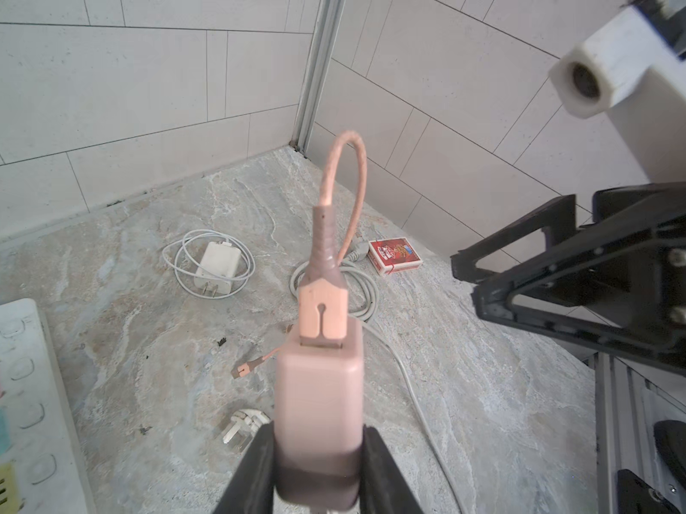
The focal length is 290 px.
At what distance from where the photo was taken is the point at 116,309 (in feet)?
0.993

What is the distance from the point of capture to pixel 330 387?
0.079 m

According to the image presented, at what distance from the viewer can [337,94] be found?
2.090ft

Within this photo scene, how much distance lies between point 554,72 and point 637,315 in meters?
0.119

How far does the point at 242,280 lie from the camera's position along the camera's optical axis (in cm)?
38.9

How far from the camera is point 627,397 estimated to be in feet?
1.657

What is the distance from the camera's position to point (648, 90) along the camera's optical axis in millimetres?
146

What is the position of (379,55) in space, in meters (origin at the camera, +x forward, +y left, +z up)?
(0.566, -0.063, 0.348)

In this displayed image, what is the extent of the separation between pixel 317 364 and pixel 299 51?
645 mm

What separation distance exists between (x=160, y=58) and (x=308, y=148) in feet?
1.277

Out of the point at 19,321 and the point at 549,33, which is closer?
the point at 19,321

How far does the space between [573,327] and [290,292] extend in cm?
32.3

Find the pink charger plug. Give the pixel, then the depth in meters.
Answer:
(317, 401), 0.078 meters

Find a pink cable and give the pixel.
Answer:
(326, 191)

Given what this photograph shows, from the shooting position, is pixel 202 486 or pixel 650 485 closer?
pixel 202 486

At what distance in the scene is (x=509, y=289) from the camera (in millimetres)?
143

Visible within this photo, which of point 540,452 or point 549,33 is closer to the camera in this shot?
point 540,452

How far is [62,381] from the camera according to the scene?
24.3 cm

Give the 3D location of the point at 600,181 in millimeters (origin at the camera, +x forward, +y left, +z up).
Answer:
(487, -383, 105)

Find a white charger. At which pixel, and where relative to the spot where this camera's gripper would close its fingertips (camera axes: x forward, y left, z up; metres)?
(217, 269), offset (0.265, 0.153, 0.040)
